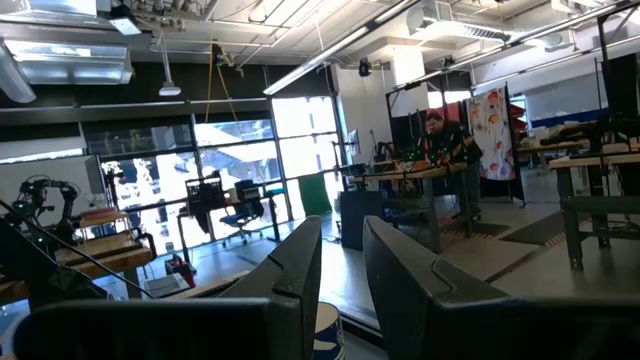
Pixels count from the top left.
Is pixel (x=485, y=27) farther from the camera than pixel (x=512, y=121), or is it the other way around? Reply in plain English. I think pixel (x=485, y=27).
Find the real distance, not the image one, between pixel (x=512, y=121) and pixel (x=78, y=140). Give it in m. A rough figure will do. Reply in plain English. I get 3.9m.
How much distance separates the camera from pixel (x=96, y=180), in m? A rough figure will do. Reply in plain English. Somewhere near 1.7m.
Length of the straight line joining pixel (x=620, y=208) and pixel (x=485, y=27), in m? A rough figure will do. Reply in plain English. The distance is about 2.9m.
What's the range from the camera to pixel (x=611, y=200), in m? A rough figure will do. Reply in plain English. 1.4m from the camera.
Which of pixel (x=620, y=208) or pixel (x=83, y=64) is the shorter distance from the camera? Reply in plain English. Pretty sure it's pixel (x=620, y=208).
